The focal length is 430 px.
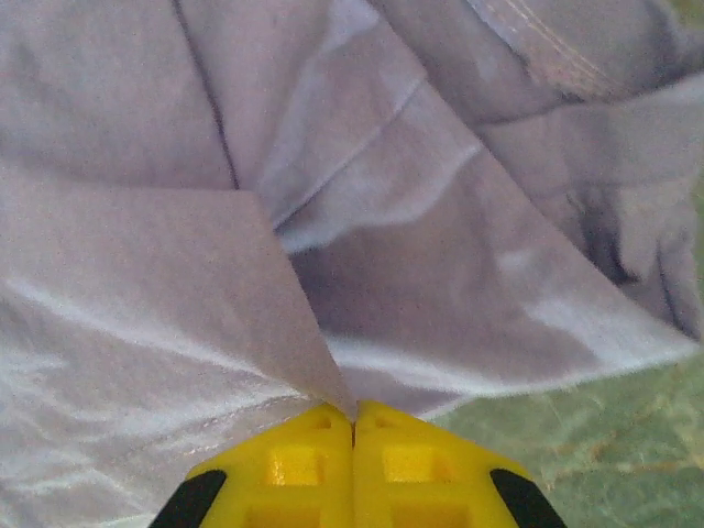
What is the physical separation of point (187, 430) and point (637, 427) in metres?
0.142

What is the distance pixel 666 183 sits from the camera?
101mm

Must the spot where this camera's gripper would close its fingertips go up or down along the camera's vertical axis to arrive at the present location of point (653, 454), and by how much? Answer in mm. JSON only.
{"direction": "down", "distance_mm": 28}

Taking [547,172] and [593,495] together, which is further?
[593,495]

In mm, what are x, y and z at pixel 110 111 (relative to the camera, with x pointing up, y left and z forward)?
(38, 62, 108)

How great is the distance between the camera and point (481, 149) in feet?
0.332

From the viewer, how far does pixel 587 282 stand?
0.108m

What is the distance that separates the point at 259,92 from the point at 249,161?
17 mm

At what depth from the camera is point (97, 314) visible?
0.117m

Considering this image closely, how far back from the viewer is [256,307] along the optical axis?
0.110 metres

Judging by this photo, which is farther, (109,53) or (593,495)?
(593,495)

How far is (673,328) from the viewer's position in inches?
4.28

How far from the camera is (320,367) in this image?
103 mm

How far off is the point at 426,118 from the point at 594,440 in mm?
117

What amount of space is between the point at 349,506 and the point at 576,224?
0.284 ft

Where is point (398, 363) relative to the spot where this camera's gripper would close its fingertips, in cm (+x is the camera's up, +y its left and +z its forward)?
(0.5, -1.2, 3.2)

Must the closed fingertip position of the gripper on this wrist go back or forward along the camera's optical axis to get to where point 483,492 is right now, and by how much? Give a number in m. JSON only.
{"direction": "back", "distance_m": 0.036}

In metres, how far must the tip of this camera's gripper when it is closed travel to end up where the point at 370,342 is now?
0.033

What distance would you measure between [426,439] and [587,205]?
0.070 meters

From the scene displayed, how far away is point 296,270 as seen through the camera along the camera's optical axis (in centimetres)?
12.2

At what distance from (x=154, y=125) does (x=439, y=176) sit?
0.073 m

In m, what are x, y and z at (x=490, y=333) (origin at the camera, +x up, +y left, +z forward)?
(-0.021, -0.038, 0.121)

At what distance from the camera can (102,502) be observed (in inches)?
5.90

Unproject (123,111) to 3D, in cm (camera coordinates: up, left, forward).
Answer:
(3.7, 5.9, 10.7)

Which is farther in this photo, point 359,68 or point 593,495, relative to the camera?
point 593,495
